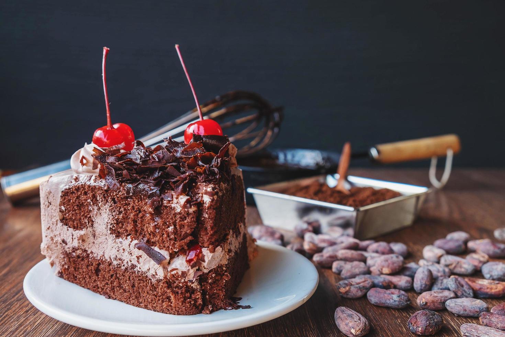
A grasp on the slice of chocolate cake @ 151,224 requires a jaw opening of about 3 inches.
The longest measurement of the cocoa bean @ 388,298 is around 1 inch.
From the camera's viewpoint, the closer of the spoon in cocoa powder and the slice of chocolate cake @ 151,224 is the slice of chocolate cake.
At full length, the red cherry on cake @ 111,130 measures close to 2 inches.
